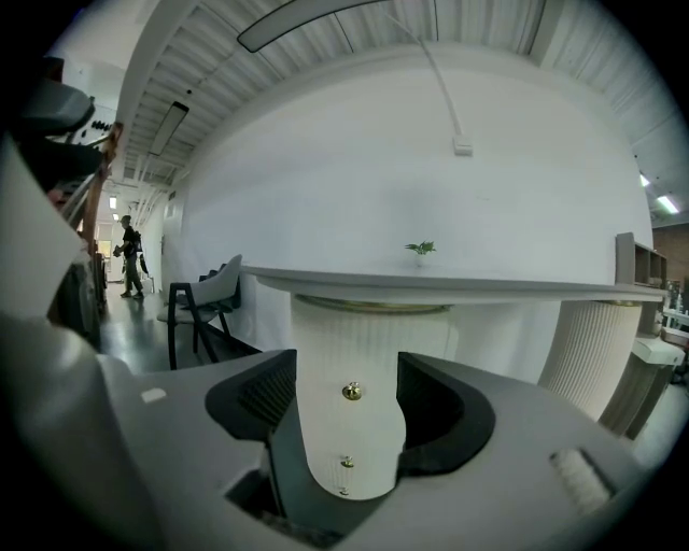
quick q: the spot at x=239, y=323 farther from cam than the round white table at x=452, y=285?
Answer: Yes
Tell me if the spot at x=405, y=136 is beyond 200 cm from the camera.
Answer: No
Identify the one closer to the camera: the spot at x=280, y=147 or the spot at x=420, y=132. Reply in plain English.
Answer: The nearer one is the spot at x=420, y=132.
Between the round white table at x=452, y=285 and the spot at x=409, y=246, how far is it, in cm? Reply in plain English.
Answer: Approximately 49.7 cm.
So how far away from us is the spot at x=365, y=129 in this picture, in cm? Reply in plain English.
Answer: I'd say 69.4 cm.
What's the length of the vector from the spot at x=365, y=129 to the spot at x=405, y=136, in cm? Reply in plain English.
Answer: They're about 21.9 cm apart.
